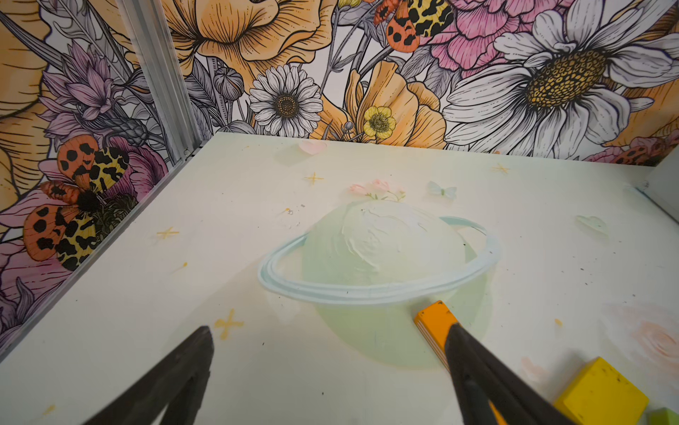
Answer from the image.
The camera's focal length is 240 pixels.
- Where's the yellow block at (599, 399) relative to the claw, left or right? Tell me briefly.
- Right, judging by the image.
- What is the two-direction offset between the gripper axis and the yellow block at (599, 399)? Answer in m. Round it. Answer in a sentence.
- Go 0.19 m to the right and 0.10 m down.
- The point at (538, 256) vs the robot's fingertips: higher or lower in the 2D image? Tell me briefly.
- In the 2D image, the point at (538, 256) appears higher than the robot's fingertips.
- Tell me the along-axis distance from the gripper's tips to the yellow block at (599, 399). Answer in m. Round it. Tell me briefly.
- 0.03 m or so.
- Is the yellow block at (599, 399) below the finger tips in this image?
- Yes.
